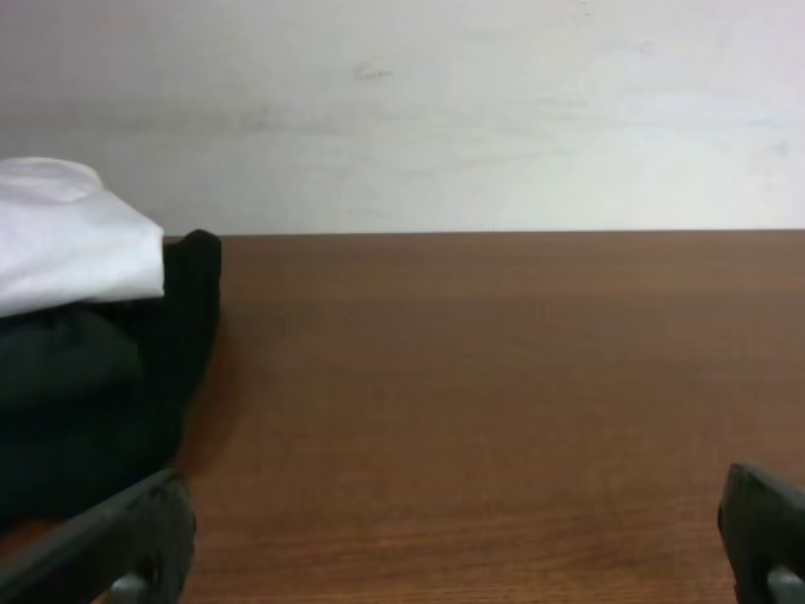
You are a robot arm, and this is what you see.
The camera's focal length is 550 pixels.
Input: What distance is the white garment at (41, 244) from the robot's fingertips?
Output: 290 millimetres
Input: Distance, please: fingertips to the fabric at (10, 363).
Output: 259 millimetres
Input: If the hand keeps moving straight where it points, how far until the fingertips are level with the cloth at (32, 463)?
Output: 127 millimetres
Input: How far does the cloth at (32, 463) sit to either side of the jaws?
Output: 206 millimetres to the left
